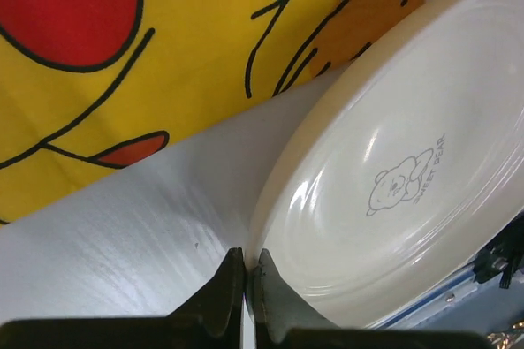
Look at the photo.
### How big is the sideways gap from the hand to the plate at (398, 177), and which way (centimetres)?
7.4 centimetres right.

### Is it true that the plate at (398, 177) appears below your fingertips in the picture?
No.

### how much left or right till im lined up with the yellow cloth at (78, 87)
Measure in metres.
0.047 metres left.

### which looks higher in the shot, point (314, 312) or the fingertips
The fingertips.

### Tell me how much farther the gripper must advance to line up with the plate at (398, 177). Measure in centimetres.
4.3 centimetres.

